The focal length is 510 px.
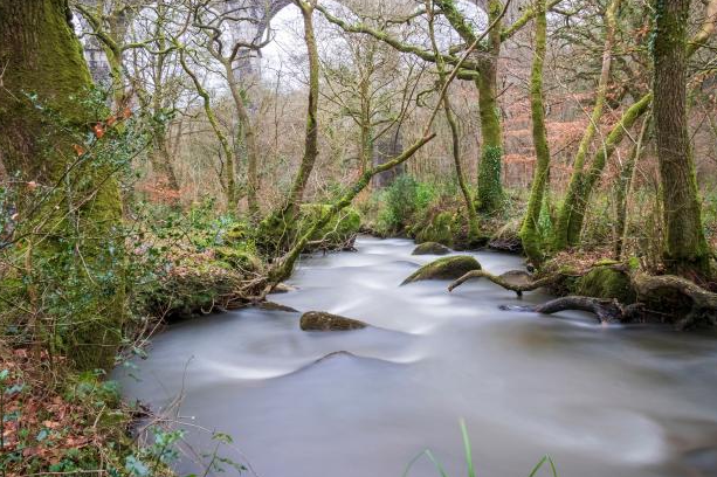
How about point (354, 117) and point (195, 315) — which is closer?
point (195, 315)

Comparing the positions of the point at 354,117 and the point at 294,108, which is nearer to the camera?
the point at 354,117

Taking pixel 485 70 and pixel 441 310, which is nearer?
pixel 441 310

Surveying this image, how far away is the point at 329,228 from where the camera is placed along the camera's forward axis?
1470 centimetres

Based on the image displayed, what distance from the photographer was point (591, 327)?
271 inches

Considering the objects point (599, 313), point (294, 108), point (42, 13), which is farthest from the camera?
point (294, 108)

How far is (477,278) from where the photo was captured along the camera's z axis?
10.4m

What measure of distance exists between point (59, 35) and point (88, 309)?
6.55 ft

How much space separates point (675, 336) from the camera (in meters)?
6.24

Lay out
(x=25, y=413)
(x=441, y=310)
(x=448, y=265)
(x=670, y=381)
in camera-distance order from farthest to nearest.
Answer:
1. (x=448, y=265)
2. (x=441, y=310)
3. (x=670, y=381)
4. (x=25, y=413)

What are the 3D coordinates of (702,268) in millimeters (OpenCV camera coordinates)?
(4470, 387, 6473)

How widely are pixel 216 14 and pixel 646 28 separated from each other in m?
9.28

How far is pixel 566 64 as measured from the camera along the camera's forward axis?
44.6 feet

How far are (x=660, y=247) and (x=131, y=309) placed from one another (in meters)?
6.39

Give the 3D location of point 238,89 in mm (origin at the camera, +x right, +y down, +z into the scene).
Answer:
(-3327, -4132, 14141)

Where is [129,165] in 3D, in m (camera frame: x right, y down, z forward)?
(-1.41, -0.45, 3.18)

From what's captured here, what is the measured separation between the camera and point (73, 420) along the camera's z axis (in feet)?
9.92

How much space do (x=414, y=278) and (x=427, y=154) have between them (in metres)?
11.1

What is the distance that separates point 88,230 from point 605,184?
327 inches

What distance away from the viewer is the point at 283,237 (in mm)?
11070

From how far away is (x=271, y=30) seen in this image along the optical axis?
12.9m

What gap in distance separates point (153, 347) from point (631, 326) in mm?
6226

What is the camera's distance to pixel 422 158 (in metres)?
20.7
